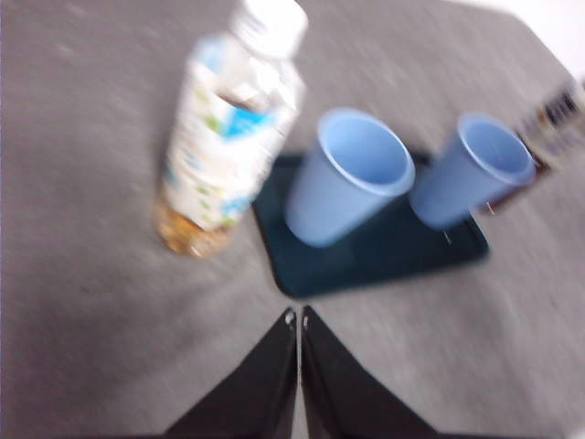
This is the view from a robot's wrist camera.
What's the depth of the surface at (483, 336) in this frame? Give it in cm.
Roughly 41.9 cm from the viewpoint.
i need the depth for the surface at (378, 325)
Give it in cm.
About 38.0 cm from the camera.
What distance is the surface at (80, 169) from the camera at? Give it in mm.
352 mm.
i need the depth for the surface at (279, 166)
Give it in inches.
About 17.1 in.
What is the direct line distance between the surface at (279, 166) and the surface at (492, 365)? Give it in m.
That's roughly 0.288 m.
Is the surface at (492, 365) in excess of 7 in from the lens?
Yes
